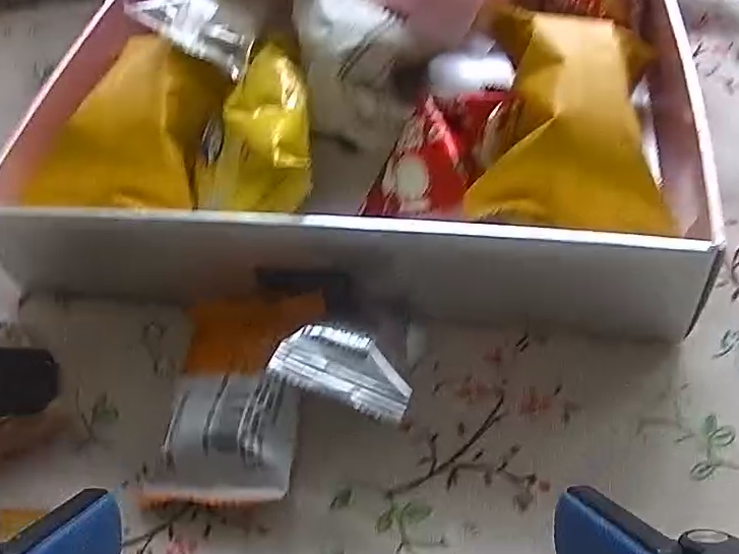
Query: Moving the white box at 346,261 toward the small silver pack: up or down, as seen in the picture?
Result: down
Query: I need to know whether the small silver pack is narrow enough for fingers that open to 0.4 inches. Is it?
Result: no
